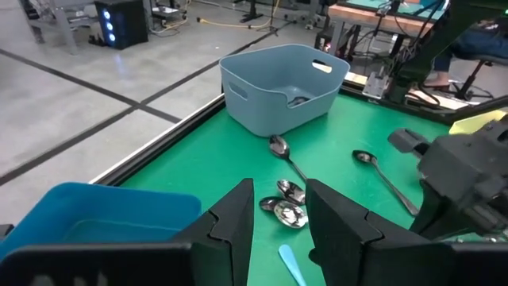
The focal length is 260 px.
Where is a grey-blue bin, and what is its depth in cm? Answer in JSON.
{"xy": [271, 75], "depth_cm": 65.2}
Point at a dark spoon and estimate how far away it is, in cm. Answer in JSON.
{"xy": [362, 156], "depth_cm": 50.2}
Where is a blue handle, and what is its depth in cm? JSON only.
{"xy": [286, 254], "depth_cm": 33.7}
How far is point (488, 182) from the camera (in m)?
0.209
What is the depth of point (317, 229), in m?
0.089
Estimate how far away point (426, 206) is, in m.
0.258
